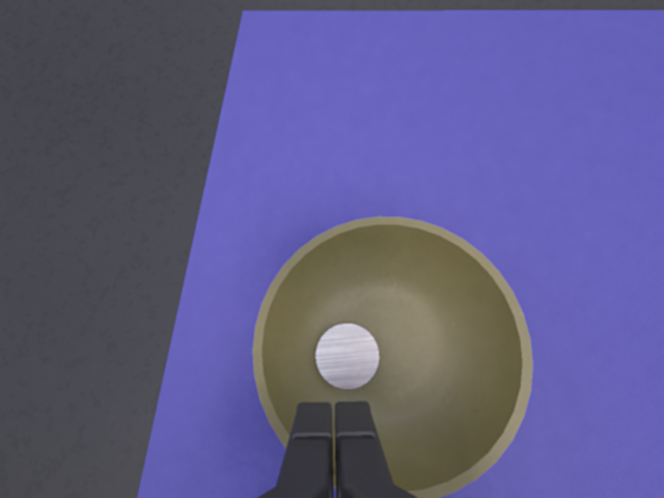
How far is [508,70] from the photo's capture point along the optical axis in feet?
0.571

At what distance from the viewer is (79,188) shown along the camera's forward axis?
0.176 meters

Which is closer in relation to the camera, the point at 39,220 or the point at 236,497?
the point at 236,497

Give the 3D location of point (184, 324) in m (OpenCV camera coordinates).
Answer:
(-0.061, 0.031, 0.152)

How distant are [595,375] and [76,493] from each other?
7.70 inches

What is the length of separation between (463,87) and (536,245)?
0.081 meters

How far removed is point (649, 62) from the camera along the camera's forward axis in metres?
0.169

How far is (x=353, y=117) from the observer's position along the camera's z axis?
0.174 metres

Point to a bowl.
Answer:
(423,339)

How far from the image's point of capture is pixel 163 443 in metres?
0.139

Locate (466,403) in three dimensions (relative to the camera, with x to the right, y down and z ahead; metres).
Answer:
(0.045, 0.052, 0.124)

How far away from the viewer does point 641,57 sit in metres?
0.170

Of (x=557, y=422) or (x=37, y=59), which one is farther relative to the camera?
(x=37, y=59)

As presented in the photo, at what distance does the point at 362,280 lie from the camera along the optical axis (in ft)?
0.474

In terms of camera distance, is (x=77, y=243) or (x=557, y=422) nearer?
(x=557, y=422)

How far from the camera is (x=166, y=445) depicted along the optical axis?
13.9cm

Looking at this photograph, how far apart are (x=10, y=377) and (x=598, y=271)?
0.789 ft

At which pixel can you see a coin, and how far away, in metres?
[348,356], 0.135 metres

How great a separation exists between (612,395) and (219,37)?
0.238 metres
